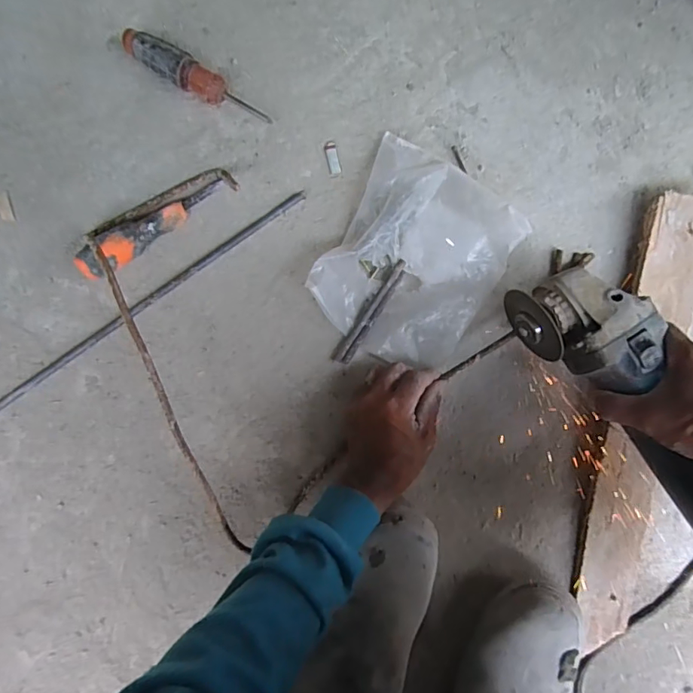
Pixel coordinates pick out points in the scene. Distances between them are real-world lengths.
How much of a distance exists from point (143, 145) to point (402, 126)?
0.865ft

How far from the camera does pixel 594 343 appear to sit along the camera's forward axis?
0.380 m

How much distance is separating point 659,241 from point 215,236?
0.438 m

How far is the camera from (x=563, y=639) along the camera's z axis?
17.33 inches

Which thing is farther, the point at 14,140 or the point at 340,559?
the point at 14,140

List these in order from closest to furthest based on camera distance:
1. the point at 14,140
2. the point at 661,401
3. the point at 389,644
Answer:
the point at 661,401 < the point at 389,644 < the point at 14,140

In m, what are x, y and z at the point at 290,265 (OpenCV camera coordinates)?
(-0.057, -0.082, 0.485)

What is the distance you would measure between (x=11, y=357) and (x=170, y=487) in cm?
20.4

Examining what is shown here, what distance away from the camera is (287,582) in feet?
1.151

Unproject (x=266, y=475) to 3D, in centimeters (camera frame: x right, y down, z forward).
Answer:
(-8.1, 13.0, 48.1)

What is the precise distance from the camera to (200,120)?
1.588ft

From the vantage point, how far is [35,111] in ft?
1.562

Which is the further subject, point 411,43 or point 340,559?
point 411,43

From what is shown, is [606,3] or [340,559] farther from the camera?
[606,3]

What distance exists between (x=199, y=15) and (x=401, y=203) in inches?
11.10

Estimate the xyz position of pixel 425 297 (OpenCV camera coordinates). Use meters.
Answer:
(0.078, -0.049, 0.470)

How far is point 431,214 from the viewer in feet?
1.540

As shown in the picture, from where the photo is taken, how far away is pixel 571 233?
492 millimetres

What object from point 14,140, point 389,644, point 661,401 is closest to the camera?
point 661,401

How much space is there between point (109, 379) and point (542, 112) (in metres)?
0.518

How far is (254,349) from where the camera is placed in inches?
19.05

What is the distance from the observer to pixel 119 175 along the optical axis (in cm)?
48.0

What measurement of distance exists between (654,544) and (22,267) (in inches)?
27.36
